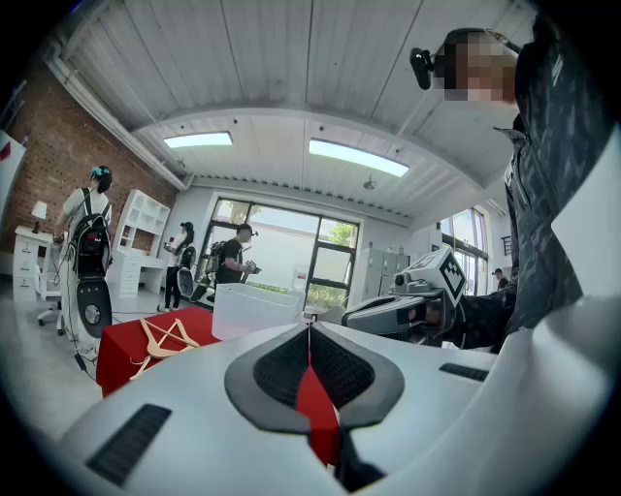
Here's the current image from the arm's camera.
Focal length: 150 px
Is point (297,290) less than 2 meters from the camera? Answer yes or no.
No.

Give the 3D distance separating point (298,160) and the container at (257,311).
2.46 meters.

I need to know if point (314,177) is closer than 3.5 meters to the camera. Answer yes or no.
Yes.

